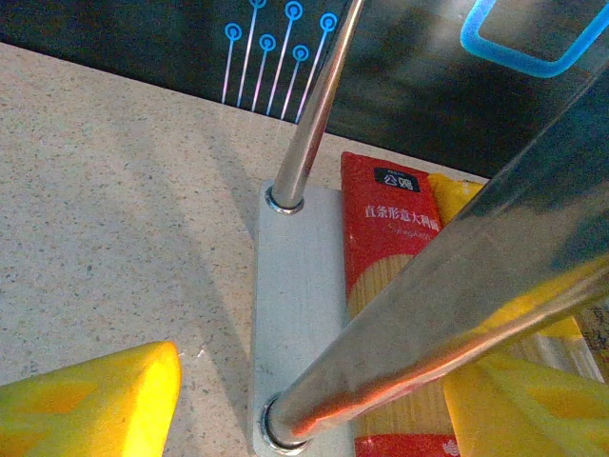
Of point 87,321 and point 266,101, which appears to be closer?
point 87,321

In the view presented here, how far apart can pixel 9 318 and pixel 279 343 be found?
0.606 ft

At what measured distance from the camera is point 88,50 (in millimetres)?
409

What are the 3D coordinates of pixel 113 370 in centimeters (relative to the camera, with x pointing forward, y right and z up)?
(7.4, -3.9, -2.9)

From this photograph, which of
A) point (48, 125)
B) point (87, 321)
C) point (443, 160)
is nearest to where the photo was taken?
point (87, 321)

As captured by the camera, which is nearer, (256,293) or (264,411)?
(264,411)

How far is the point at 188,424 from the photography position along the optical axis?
240mm

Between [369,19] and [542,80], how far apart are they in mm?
207

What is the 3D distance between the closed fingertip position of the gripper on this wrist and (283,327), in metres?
0.14

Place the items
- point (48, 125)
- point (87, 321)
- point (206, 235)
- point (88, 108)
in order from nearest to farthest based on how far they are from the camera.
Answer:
1. point (87, 321)
2. point (206, 235)
3. point (48, 125)
4. point (88, 108)

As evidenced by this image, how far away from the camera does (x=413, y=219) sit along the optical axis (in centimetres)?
27.7

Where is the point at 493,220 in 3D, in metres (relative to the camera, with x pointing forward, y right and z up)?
(0.062, 0.032, 0.001)

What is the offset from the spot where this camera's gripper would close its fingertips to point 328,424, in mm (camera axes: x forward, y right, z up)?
(43, 8, -38)

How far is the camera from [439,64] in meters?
0.40

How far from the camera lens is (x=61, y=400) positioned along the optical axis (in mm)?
71

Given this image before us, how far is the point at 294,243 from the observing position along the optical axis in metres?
0.27

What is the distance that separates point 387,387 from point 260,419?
4.97 inches

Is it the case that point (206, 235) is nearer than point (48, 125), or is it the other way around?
point (206, 235)

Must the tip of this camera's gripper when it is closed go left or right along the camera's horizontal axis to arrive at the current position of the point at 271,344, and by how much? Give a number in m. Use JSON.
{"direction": "left", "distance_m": 0.021}

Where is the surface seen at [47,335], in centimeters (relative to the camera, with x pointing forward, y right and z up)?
(24.7, -17.3, -7.3)

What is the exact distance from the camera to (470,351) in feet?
0.23

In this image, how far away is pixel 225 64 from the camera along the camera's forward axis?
1.349ft

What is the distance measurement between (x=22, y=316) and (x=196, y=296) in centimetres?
11.5

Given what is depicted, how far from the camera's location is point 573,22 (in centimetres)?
35.9

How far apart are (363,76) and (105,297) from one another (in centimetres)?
33.7

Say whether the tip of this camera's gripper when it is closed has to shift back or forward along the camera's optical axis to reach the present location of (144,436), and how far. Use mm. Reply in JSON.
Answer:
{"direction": "back", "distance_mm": 17}

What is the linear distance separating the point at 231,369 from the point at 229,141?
0.24 metres
